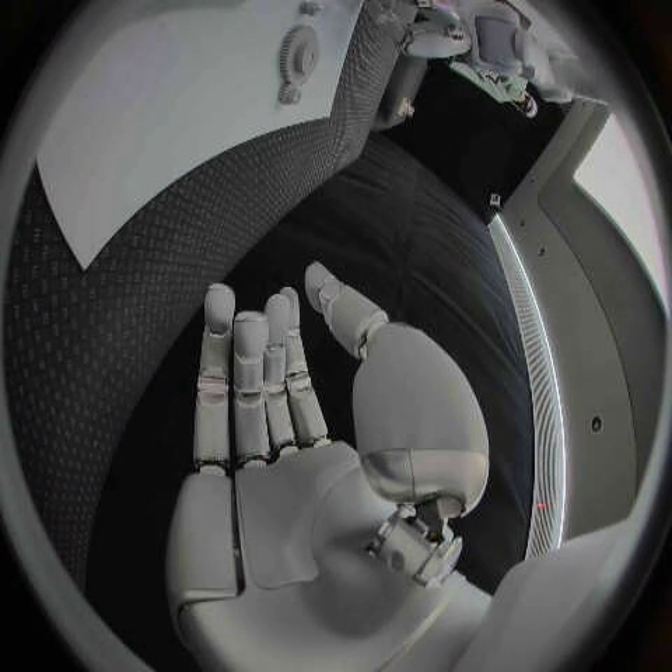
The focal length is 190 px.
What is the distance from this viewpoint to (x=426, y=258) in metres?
0.99

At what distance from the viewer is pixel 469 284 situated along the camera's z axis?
3.503 feet

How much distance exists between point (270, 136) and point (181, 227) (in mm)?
141

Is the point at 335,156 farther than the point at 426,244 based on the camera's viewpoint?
No

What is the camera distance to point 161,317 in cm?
14.5

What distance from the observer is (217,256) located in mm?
201

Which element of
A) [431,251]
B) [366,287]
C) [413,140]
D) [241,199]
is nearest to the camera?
[241,199]

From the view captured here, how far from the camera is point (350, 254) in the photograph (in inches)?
32.37

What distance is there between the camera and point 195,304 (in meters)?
0.20

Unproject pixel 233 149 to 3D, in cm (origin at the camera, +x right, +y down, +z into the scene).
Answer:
(-9.9, -15.1, 13.9)

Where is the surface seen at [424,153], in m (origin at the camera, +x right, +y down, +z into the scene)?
(1.119, -1.739, 1.677)

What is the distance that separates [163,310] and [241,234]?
133 millimetres

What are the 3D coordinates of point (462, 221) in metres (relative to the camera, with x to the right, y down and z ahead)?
(1.301, -0.898, 1.463)

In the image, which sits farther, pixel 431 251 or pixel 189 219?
pixel 431 251

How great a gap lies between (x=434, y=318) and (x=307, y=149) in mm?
813

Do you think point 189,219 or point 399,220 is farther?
point 399,220

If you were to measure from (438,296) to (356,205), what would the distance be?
61.6 centimetres

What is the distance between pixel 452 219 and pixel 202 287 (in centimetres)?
192.3

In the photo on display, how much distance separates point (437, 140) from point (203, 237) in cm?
256.9

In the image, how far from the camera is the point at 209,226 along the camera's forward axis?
6.48 inches

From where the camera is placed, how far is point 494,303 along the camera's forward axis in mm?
1129

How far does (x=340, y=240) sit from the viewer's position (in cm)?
83.9

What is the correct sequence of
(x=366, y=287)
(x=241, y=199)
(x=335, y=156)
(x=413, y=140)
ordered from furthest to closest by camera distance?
(x=413, y=140) > (x=366, y=287) > (x=335, y=156) > (x=241, y=199)
